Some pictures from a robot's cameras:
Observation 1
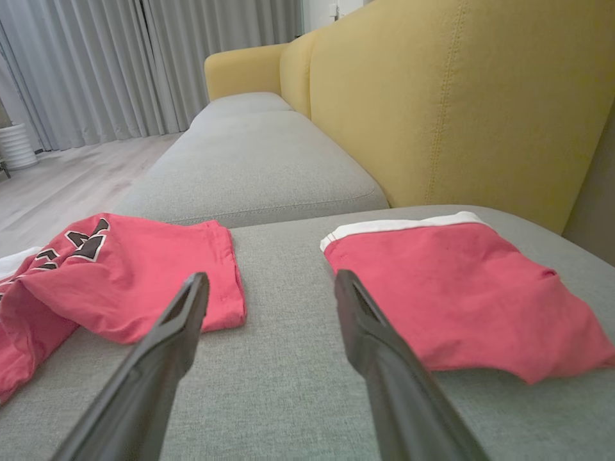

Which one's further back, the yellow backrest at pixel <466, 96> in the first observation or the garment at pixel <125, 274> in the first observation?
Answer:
yellow backrest
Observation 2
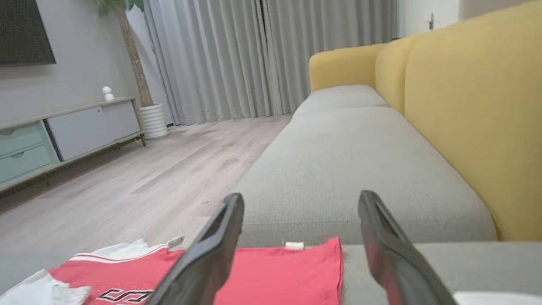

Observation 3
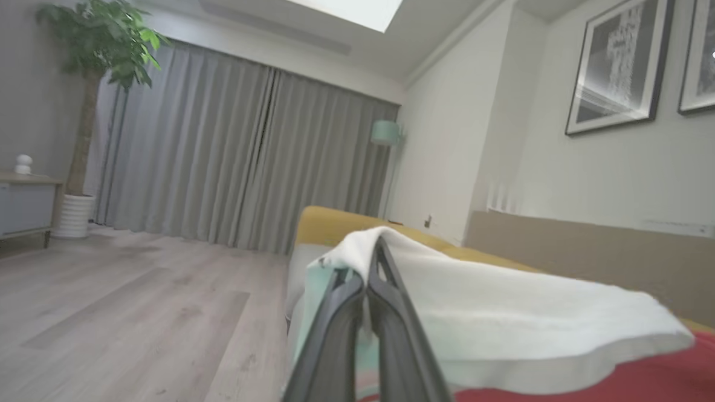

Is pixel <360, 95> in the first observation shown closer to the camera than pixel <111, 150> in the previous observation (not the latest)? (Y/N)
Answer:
Y
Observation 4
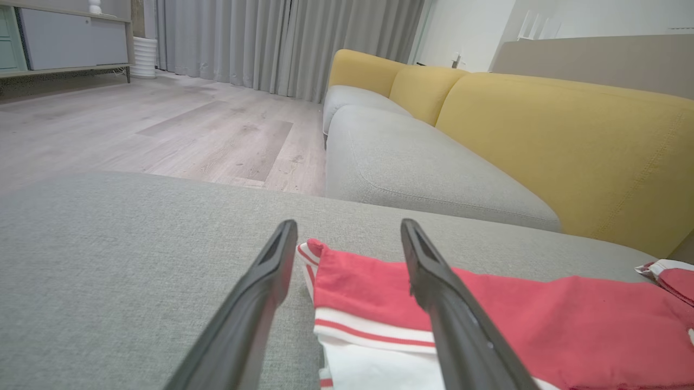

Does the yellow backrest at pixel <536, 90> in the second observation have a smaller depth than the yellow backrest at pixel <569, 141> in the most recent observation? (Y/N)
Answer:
Y
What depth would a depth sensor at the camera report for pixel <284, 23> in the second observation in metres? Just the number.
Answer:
3.46
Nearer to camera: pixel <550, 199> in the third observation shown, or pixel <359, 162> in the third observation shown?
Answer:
pixel <550, 199> in the third observation shown
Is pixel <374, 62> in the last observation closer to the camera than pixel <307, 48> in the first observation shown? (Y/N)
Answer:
N
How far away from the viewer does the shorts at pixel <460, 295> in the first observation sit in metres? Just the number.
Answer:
0.22
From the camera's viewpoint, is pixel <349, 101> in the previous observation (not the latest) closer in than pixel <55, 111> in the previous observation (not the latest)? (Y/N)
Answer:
N
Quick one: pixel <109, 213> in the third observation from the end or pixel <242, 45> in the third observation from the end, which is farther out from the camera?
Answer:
pixel <242, 45> in the third observation from the end
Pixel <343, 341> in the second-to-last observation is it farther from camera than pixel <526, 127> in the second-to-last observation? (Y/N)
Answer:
N
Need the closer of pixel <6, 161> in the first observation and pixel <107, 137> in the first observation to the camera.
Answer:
pixel <6, 161> in the first observation
